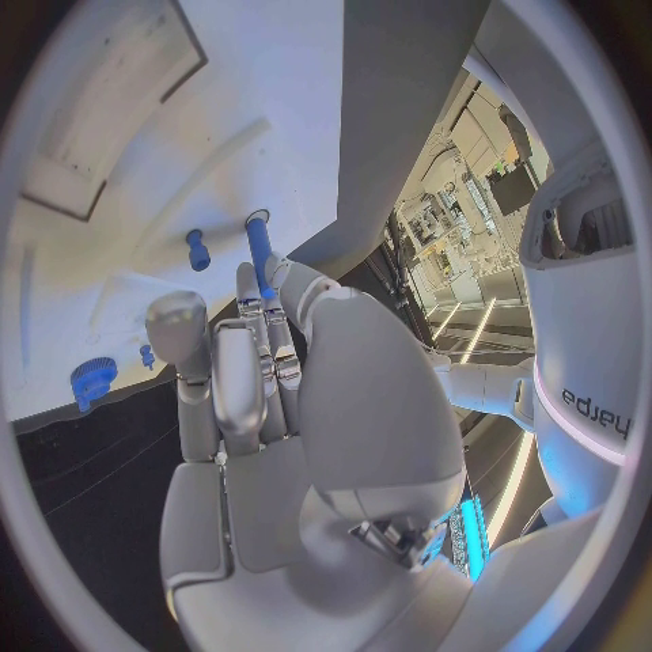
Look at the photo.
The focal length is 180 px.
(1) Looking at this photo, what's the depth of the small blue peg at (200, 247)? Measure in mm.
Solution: 100
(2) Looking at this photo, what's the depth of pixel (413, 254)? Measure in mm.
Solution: 2926
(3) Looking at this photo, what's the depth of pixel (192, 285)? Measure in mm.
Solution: 150
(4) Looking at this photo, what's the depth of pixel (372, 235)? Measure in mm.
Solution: 440
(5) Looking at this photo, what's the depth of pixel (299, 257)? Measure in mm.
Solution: 278
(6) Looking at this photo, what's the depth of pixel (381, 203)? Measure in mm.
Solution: 282
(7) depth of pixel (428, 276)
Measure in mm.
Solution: 3064
